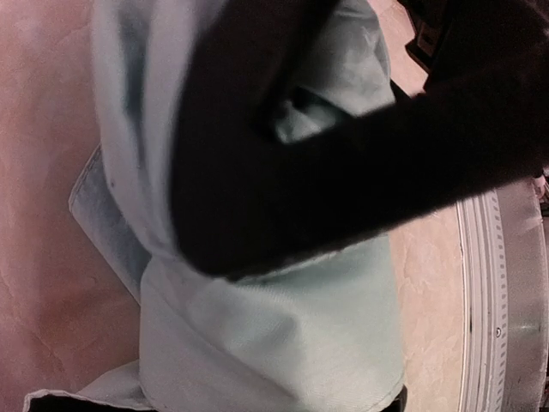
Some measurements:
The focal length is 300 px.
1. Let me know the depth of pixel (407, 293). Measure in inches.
around 6 inches
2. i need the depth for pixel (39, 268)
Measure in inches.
around 3 inches
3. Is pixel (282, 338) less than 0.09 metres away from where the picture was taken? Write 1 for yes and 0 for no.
1
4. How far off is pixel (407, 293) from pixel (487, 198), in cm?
around 20 centimetres
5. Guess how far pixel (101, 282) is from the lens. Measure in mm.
around 80 millimetres
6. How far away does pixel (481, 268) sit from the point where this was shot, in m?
around 0.23 metres
